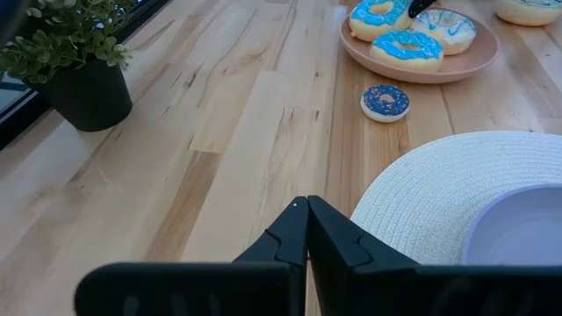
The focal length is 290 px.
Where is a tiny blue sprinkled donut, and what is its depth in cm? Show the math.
Pixel: (385, 110)
Endpoints: (361, 103), (408, 103)
Size in pixels = 408 - 361 = 47 px
Real size ~ 4.8 cm
Distance from the camera = focal length * real size / size in pixels = 290 * 4.8 / 47 = 29.6 cm
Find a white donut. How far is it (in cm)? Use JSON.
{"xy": [442, 23], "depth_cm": 35.4}
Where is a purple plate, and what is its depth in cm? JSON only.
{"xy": [514, 236], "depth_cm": 19.8}
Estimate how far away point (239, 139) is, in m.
0.282
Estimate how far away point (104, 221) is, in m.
0.226
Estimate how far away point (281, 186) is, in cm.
24.4
